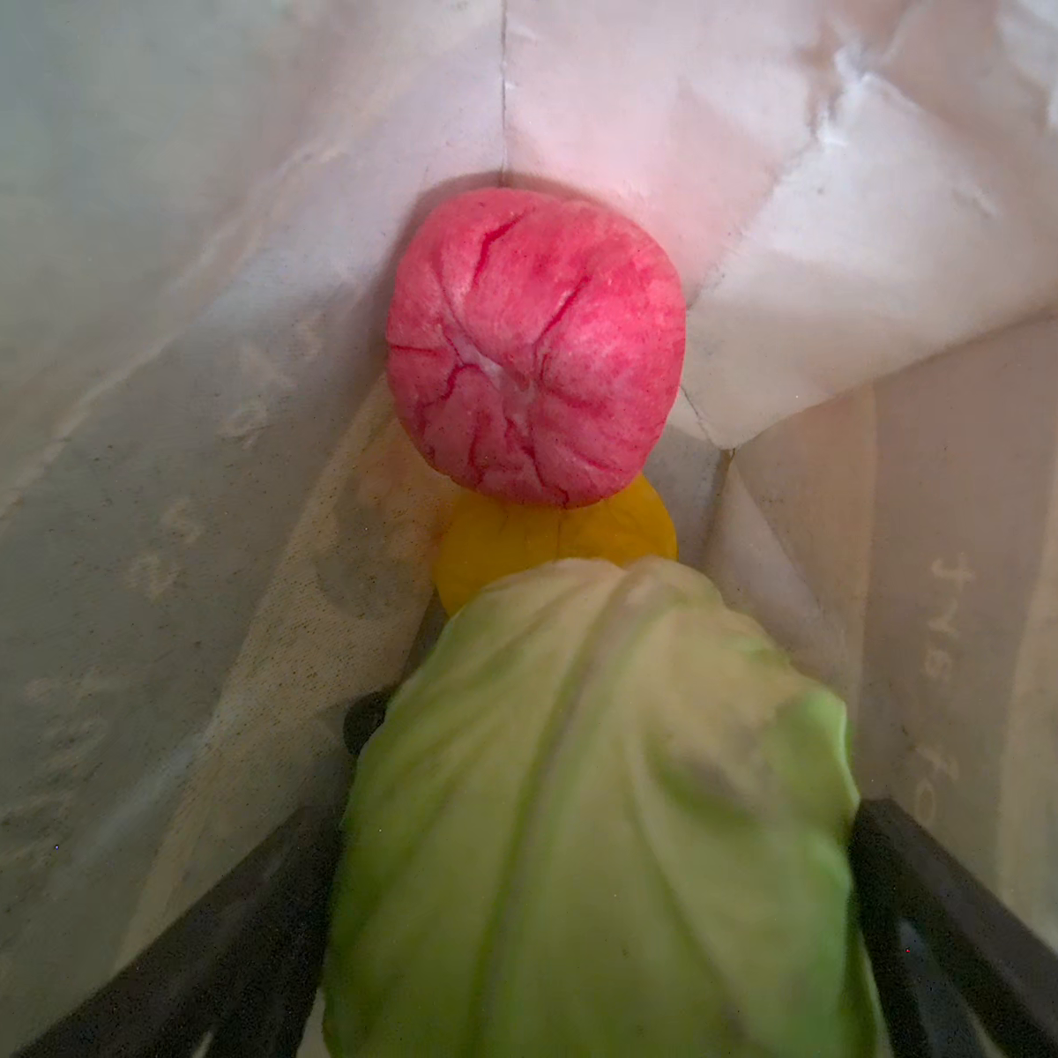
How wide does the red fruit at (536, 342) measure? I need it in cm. 6 centimetres
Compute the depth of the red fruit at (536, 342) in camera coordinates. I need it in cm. 10 centimetres
